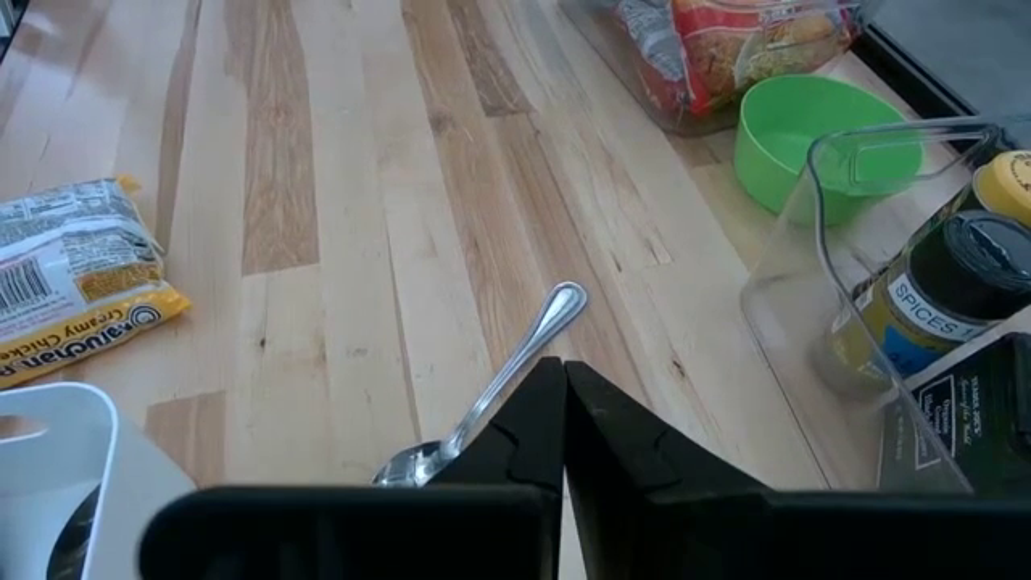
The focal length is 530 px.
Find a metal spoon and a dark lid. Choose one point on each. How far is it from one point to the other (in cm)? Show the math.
Metal spoon: at (416, 464), depth ≈ 23.9 cm
Dark lid: at (972, 255), depth ≈ 20.9 cm
Offset in the image plane ≈ 24.8 cm
Depth offset = 23.9 - 20.9 = 3.0 cm
Distance = sqrt(offset in the image plane^2 + depth offset^2) = sqrt(24.8^2 + 3.0^2) = 25.0 cm
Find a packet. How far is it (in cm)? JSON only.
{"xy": [87, 292], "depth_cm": 26.5}
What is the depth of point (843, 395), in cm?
28.6
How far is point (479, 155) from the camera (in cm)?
38.4
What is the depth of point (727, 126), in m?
0.410
